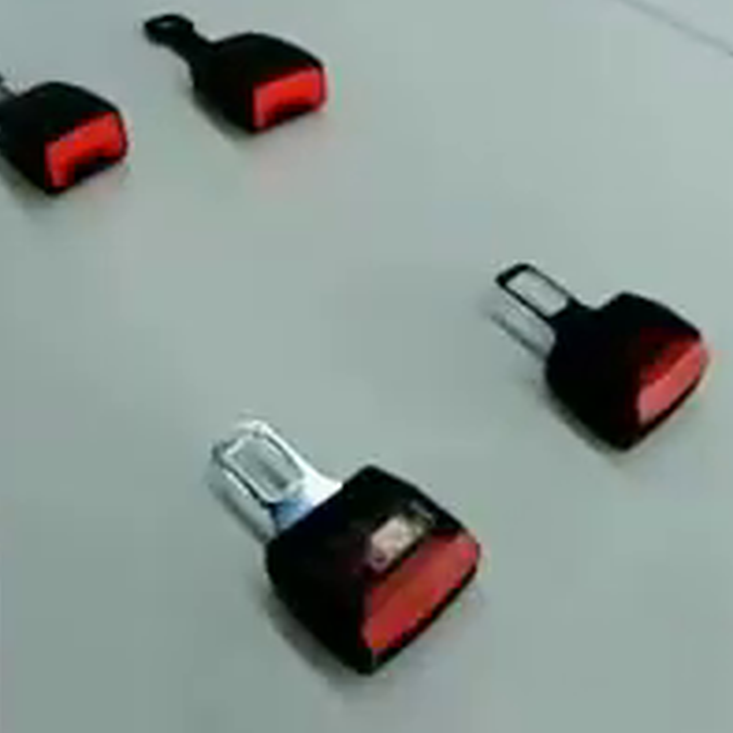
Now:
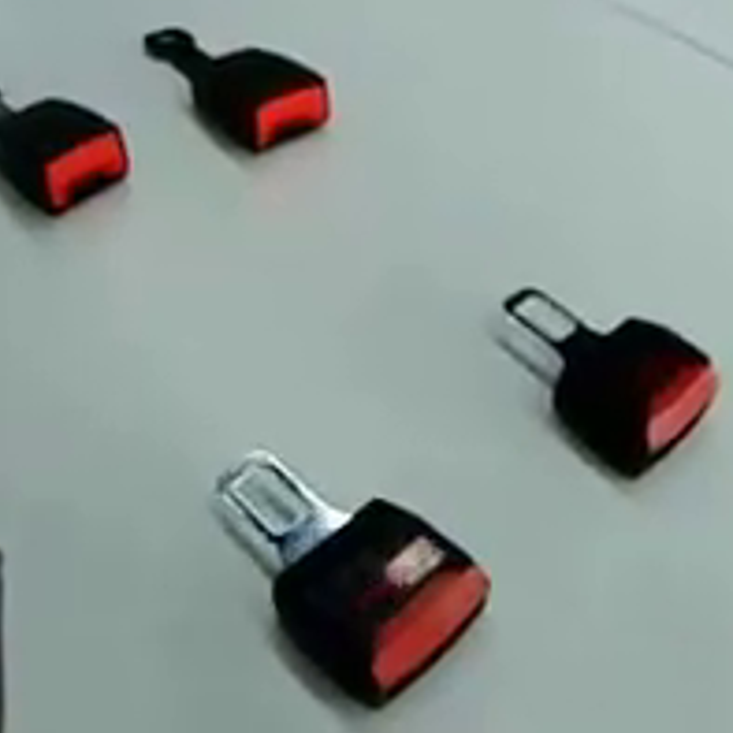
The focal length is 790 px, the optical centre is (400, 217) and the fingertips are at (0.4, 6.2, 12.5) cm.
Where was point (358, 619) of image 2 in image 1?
[350, 586]
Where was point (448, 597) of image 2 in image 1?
[437, 563]
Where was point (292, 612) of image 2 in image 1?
[285, 579]
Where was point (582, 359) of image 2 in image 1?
[573, 332]
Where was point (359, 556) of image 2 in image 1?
[351, 524]
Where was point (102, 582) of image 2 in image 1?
[98, 552]
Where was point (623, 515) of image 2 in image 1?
[615, 487]
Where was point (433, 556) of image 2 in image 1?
[423, 523]
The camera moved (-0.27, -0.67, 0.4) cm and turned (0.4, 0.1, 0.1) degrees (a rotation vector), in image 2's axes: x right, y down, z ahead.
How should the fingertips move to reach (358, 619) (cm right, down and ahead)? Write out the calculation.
Match in image 1: (350, 586)
Lens distortion: too large to triangulate
Estimated depth ≈ 18.9 cm
Right of the camera ≈ -1.1 cm
Down from the camera ≈ 10.6 cm
From the fingertips = (right, down, depth) - fingertips = (-1.1, 10.6, 18.9) - (0.4, 6.2, 12.5) = (-1.5, 4.4, 6.4) cm
Between the fingers? no
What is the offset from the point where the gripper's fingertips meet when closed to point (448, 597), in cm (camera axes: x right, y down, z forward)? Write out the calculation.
Match in image 1: (437, 563)
Lens distortion: too large to triangulate
Estimated depth ≈ 19.8 cm
Right of the camera ≈ 1.3 cm
Down from the camera ≈ 10.4 cm
From the fingertips = (right, down, depth) - fingertips = (1.3, 10.4, 19.8) - (0.4, 6.2, 12.5) = (0.9, 4.2, 7.3) cm
Between the fingers? no
